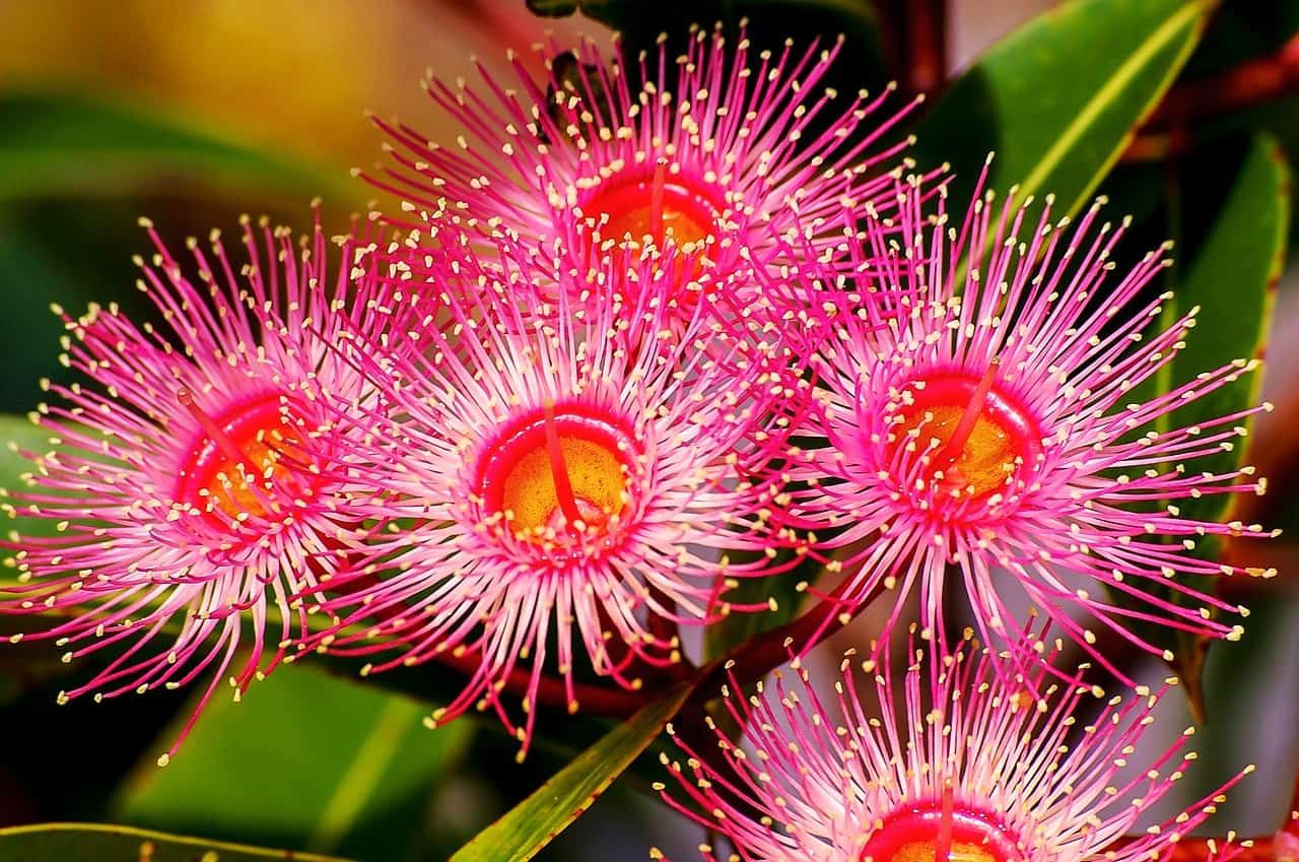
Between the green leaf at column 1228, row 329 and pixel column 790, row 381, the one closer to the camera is pixel column 790, row 381.
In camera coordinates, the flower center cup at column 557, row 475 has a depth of 0.127 m.
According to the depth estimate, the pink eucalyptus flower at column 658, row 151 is 0.145 m from the camera.
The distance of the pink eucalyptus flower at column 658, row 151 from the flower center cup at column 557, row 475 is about 0.029 m.
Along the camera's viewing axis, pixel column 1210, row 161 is 0.170 m out.
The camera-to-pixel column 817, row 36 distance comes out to 0.158 m.
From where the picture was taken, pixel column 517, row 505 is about 0.136 m away.
